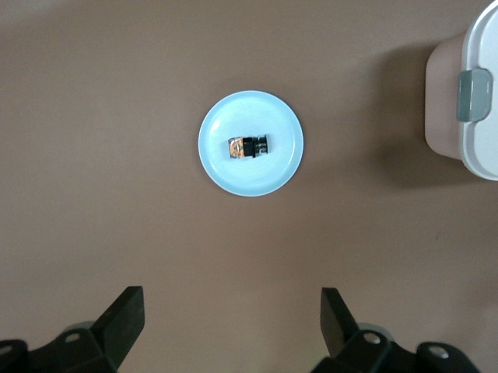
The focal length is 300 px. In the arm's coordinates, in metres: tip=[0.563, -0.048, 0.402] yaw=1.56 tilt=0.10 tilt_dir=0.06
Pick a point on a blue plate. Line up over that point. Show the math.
Blue plate: pixel (250, 176)
Going straight down, the gripper lands at: (244, 183)
Offset right in the image ≈ 0.012 m
Offset up in the image ≈ 0.013 m
Image right, in the arm's axes = (cos(yaw), sin(yaw)) = (cos(1.56), sin(1.56)) = (0.011, 1.000)
Image up, in the arm's axes = (-sin(yaw), cos(yaw)) = (-1.000, 0.011)
Move = offset right * image right + offset up * image up = 0.012 * (0.011, 1.000) + 0.013 * (-1.000, 0.011) = (-0.013, 0.012) m
Goal = tip + move = (0.563, -0.048) + (-0.013, 0.012) = (0.550, -0.036) m
Length of the move = sqrt((-0.013)^2 + 0.012^2) = 0.018 m
Lined up before the move (within 0.02 m)? 0.018 < 0.02, so yes
